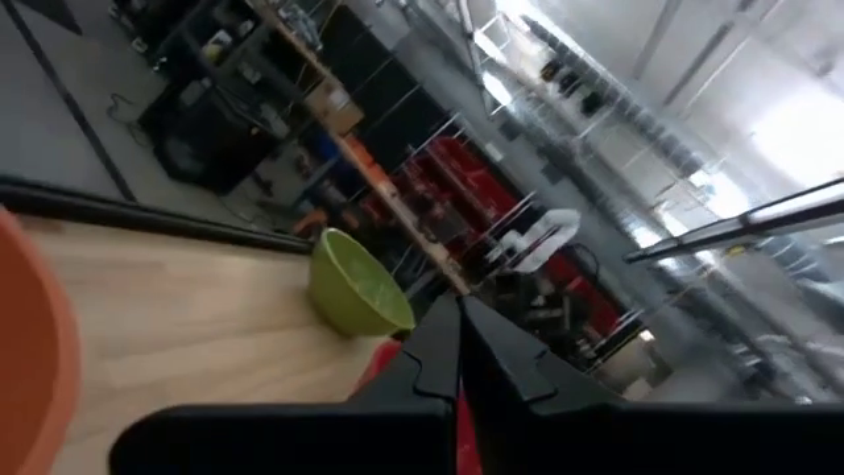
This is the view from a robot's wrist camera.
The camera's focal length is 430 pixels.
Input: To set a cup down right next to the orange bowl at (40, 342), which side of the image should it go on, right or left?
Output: Left.
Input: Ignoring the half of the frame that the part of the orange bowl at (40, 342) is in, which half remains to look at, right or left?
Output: Right.
